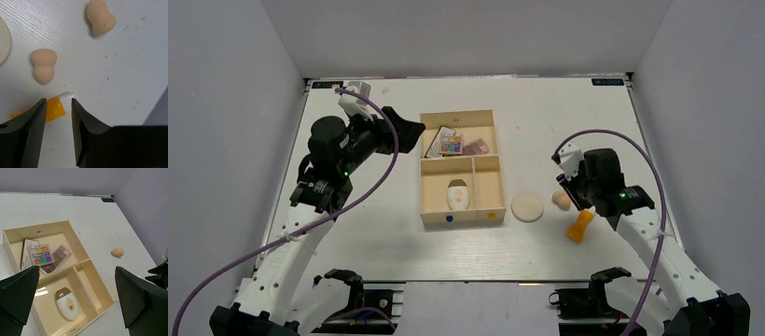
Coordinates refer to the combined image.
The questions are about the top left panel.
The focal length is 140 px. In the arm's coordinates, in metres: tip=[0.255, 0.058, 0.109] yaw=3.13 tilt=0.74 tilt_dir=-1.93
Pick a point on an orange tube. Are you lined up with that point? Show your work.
Orange tube: pixel (56, 109)
Where the gripper would land if lowered vertically: (44, 84)
Gap right in the image ≈ 0.016 m
Gap up in the image ≈ -0.040 m
Image right, in the arm's axes = (cos(yaw), sin(yaw)) = (cos(3.13), sin(3.13)) = (-1.000, 0.012)
Image up, in the arm's axes = (-sin(yaw), cos(yaw)) = (-0.012, -1.000)
Move = gap right × image right + gap up × image up = 0.016 × (-1.000, 0.012) + (-0.040) × (-0.012, -1.000) = (-0.016, 0.040) m
New position = tip + move = (0.255, 0.058) + (-0.016, 0.040) = (0.239, 0.098) m
Length of the move = √((-0.016)² + 0.040²) = 0.043 m
Lined up (within 0.02 m)? 0.043 ≥ 0.02, so no
